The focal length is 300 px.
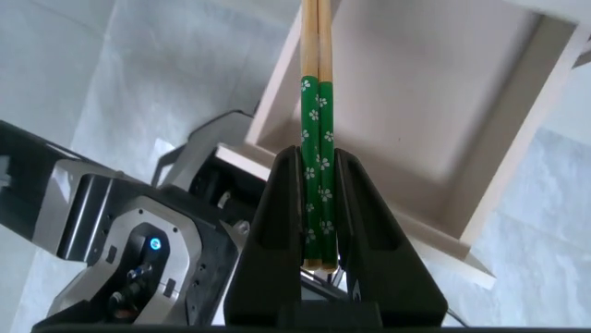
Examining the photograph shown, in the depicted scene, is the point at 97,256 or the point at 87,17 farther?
the point at 87,17

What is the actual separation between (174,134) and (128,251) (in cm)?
74.2

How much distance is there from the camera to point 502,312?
830 mm

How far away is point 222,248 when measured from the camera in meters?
0.38

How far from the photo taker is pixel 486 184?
0.40 meters

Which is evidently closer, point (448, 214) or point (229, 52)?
point (448, 214)

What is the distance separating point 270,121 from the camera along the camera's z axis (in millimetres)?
470

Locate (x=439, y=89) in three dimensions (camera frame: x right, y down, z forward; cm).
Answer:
(25.2, -13.2, 51.8)

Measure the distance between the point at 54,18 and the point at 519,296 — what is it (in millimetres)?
1574

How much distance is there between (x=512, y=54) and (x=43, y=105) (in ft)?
4.26

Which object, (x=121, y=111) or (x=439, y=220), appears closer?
(x=439, y=220)

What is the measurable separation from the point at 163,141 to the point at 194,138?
1.146 feet

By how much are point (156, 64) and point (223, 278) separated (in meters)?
0.93

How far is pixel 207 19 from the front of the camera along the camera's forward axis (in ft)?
3.26

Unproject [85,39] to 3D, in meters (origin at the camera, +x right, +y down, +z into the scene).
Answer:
(-0.708, -0.433, 1.031)

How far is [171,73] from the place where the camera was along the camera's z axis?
1.04m

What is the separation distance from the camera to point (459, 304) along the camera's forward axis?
85.4 centimetres

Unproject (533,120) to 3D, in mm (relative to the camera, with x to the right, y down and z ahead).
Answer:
(303, -57, 377)

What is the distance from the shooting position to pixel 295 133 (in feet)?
1.91

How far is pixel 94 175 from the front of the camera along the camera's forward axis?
0.39 m

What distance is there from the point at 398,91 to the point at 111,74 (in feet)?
3.44
